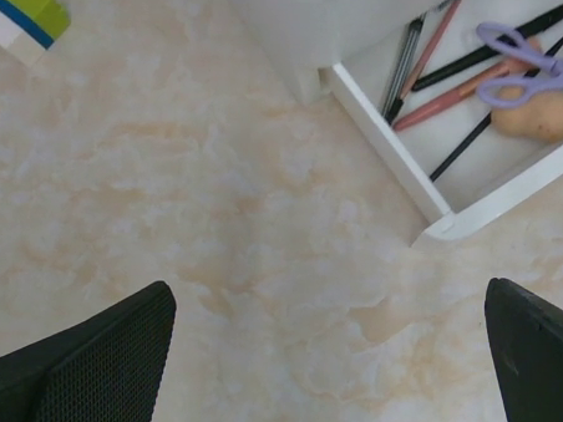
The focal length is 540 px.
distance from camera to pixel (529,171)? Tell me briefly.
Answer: Close to 29.5 cm.
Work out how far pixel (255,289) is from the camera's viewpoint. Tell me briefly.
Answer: Maybe 38.0 cm.
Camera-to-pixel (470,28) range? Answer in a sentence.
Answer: Its depth is about 38.5 cm.
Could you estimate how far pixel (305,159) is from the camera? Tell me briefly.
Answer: Depth: 39.3 cm.
